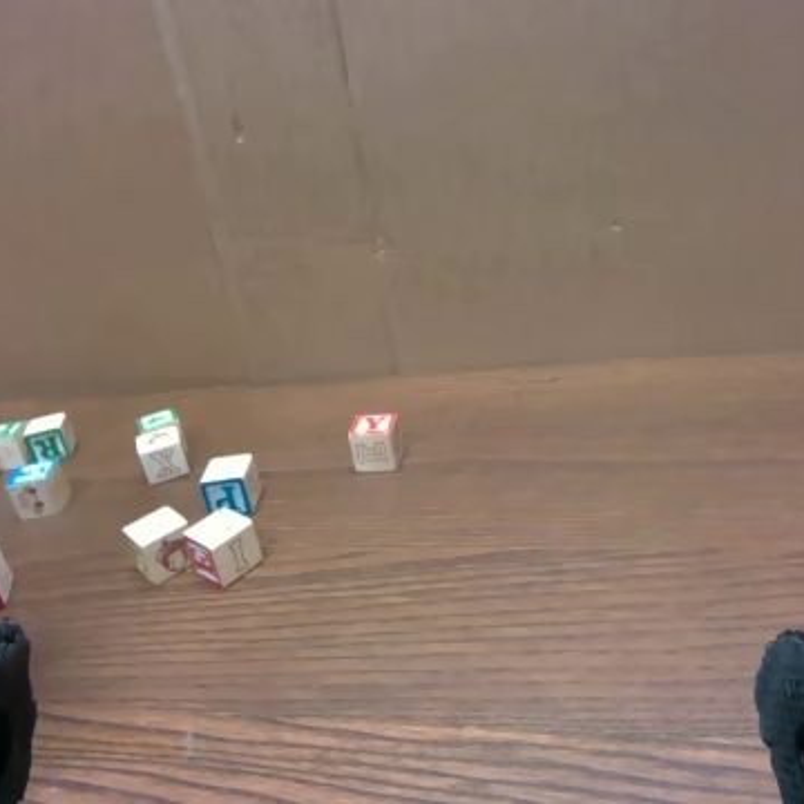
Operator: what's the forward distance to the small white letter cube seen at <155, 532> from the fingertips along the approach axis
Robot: I'd say 11.1 inches.
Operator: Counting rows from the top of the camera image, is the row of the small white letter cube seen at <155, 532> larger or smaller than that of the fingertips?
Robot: The row number is smaller for the small white letter cube seen at <155, 532>.
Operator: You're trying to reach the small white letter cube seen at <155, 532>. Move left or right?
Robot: I'd say left.
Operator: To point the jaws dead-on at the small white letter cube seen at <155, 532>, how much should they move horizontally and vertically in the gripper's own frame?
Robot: Shift 6.1 inches to the left and 7.0 inches down.
